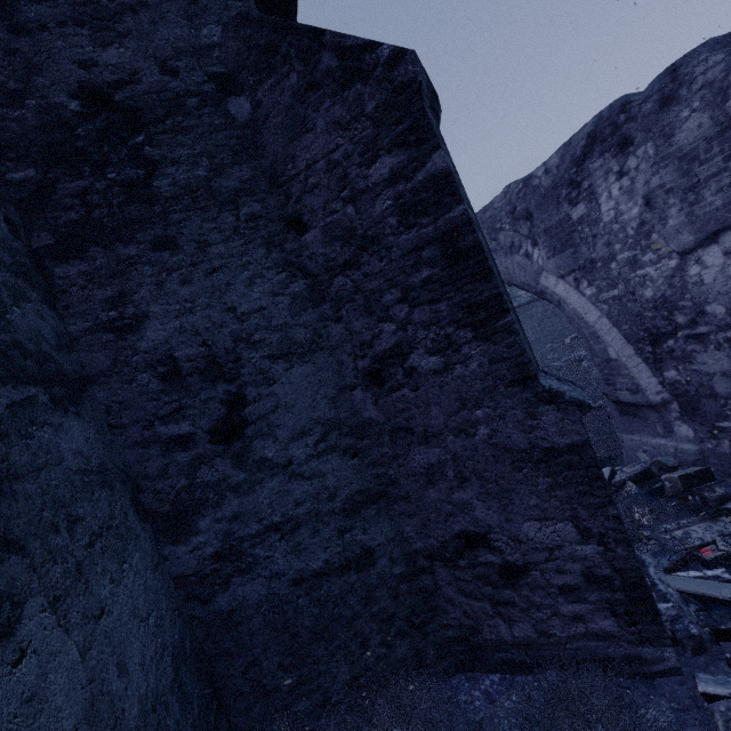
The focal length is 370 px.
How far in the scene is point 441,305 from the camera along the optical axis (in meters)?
2.91

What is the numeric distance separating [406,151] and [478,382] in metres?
1.86

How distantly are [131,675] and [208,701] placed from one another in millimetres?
1039

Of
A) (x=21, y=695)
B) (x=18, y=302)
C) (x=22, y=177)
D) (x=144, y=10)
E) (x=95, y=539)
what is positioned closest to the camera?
(x=21, y=695)

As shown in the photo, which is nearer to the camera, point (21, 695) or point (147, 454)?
point (21, 695)

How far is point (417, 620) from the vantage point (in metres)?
3.34

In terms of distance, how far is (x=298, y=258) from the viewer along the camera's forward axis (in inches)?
130

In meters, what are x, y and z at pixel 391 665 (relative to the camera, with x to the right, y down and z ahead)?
(0.23, 2.68, 3.26)

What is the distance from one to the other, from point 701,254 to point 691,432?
6.97 feet

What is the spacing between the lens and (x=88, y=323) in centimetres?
290

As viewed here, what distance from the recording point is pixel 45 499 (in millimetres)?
1917

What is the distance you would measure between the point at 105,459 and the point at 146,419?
41 cm

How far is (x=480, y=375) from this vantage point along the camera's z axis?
9.45ft

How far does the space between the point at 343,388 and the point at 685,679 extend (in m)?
3.31

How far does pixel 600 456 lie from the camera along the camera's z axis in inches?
235

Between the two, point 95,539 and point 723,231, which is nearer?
point 95,539

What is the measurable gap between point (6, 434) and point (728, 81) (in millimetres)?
5523

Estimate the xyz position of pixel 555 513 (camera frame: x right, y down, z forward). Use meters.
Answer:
(1.46, 1.14, 2.81)

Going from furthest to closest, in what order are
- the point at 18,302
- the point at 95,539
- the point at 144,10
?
the point at 144,10, the point at 18,302, the point at 95,539

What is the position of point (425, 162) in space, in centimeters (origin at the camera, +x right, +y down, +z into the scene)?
(45, -153, 275)

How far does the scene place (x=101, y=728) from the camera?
1.69 m

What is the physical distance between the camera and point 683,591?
3.16m
